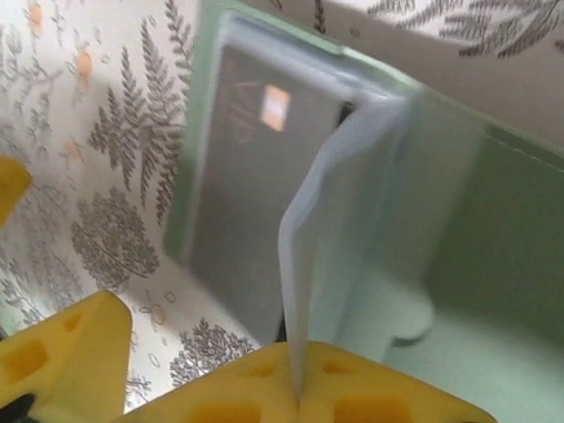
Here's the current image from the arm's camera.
Question: From the camera, how far is the spot at (x=27, y=269)?
Answer: Around 12.2 in

Question: Measured from the camera, is the spot at (x=221, y=395) farther than the spot at (x=391, y=203)? True or false?
Answer: False

Question: Give me the range from the camera to the spot at (x=60, y=281).
Answer: Around 11.1 in

